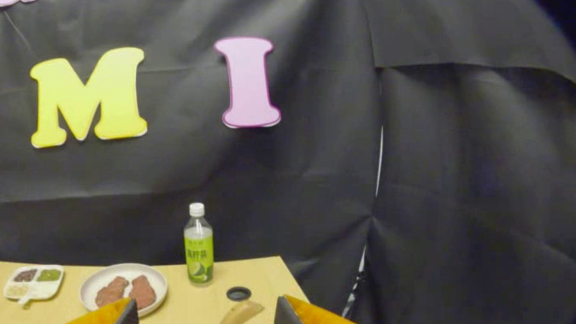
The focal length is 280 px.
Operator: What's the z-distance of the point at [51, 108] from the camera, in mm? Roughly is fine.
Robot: 559 millimetres
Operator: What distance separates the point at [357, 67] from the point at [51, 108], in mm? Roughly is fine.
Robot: 1000 millimetres
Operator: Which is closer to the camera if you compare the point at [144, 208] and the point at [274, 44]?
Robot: The point at [144, 208]
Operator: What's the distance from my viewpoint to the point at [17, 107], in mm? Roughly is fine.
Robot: 495 millimetres
